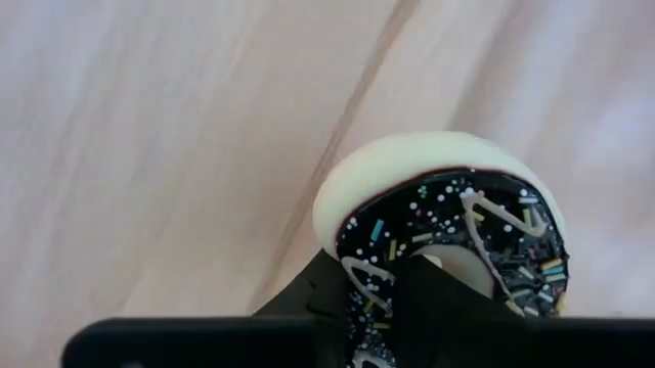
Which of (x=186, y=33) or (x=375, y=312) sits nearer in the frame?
(x=375, y=312)

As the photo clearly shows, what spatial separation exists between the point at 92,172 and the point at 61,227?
0.02m

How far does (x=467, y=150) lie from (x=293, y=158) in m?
0.07

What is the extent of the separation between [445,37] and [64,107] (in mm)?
155

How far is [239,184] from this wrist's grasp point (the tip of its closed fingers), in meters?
0.06

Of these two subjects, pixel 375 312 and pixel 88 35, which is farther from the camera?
pixel 88 35

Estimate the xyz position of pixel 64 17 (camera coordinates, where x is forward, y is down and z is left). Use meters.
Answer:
(0.116, -0.060, 0.094)

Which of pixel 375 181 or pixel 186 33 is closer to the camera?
pixel 375 181

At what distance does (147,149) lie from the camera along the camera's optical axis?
0.13 m

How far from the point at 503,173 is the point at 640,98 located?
0.15 m

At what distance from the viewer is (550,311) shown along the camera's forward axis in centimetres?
9.1

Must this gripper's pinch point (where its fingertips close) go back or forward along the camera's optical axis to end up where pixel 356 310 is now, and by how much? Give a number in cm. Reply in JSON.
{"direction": "back", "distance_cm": 2.5}

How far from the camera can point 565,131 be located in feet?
0.54

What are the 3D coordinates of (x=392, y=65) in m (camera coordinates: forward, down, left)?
(0.143, -0.053, -0.027)

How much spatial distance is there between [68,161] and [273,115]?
0.256ft

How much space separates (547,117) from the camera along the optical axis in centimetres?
16.1

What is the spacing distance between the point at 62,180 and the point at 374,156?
116mm

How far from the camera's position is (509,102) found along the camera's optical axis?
6.15 inches

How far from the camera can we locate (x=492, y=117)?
155mm

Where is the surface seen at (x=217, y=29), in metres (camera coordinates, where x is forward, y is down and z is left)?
(0.127, -0.061, 0.043)

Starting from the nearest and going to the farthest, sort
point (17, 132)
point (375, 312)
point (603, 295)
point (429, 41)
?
point (375, 312) < point (17, 132) < point (429, 41) < point (603, 295)

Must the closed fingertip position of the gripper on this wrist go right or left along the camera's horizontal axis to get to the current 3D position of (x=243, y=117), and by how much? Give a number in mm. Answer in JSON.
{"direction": "left", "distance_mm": 45}

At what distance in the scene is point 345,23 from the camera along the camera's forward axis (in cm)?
13.7

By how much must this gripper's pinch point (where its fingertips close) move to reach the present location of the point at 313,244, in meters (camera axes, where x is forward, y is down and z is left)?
(0.035, 0.006, 0.017)

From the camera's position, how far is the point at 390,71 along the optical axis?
0.468ft

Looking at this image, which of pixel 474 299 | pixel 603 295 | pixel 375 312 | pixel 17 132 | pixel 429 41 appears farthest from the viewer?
pixel 603 295

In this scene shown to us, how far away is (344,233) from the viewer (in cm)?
8.3
